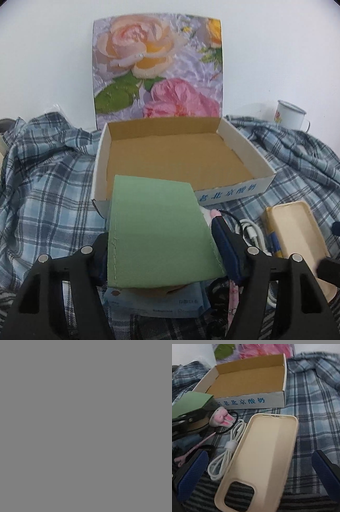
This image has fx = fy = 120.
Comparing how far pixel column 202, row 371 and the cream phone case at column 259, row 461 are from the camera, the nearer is the cream phone case at column 259, row 461.
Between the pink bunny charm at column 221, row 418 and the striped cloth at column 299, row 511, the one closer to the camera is the striped cloth.
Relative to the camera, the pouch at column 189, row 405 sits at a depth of 0.202 m.
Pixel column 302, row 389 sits 0.246 m from the camera.
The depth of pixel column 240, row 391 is 0.293 m.
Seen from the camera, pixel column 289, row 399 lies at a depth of 0.235 m.
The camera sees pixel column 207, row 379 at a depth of 0.337 m.
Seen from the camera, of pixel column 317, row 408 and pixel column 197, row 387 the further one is pixel column 197, row 387.
